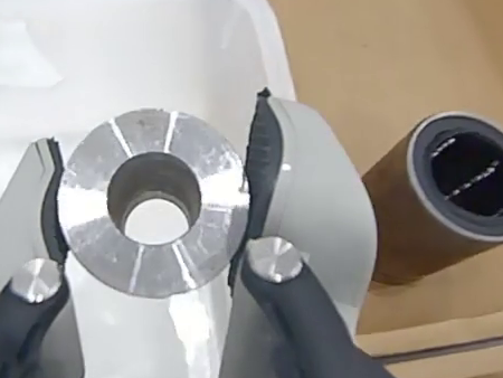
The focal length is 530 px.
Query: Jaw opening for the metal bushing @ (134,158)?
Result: 3.8 centimetres.
